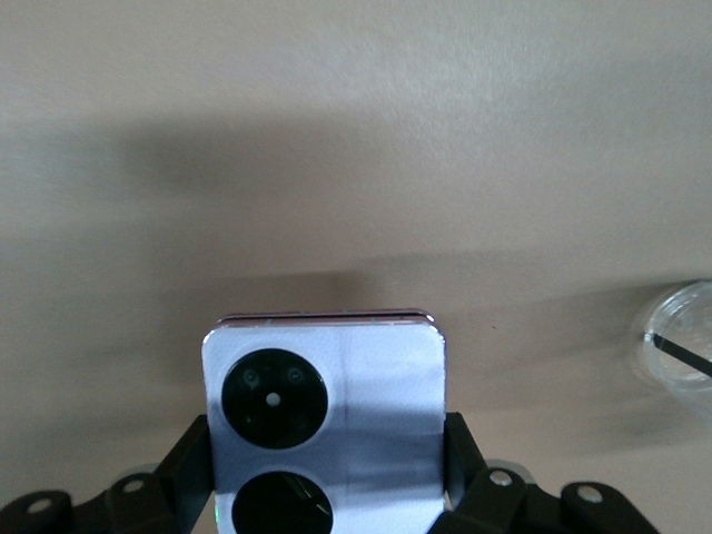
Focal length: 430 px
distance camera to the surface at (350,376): 12.8 centimetres
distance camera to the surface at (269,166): 17.9 centimetres
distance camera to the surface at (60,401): 21.0 centimetres
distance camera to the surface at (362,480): 13.2 centimetres
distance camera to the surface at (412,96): 17.3 centimetres
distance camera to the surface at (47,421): 21.4 centimetres
